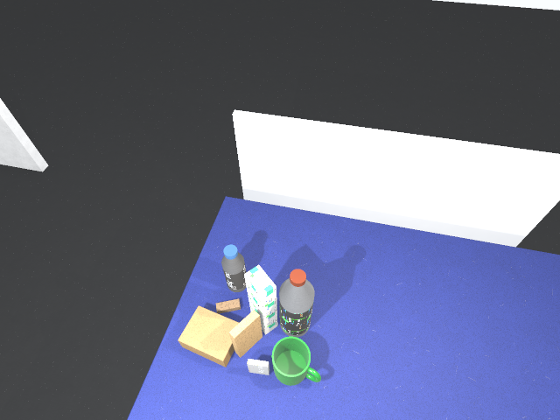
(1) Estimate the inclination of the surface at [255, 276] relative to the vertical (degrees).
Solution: 90
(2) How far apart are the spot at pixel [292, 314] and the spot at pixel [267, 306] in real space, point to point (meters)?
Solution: 0.05
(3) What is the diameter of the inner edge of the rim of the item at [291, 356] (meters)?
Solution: 0.07
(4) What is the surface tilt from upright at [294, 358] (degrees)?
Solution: 90
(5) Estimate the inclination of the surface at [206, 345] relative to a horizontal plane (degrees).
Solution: 0
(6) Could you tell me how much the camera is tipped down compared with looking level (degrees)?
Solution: 51
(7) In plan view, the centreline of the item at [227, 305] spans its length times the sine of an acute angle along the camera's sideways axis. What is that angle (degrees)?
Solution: 79
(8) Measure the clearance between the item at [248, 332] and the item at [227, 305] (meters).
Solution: 0.07
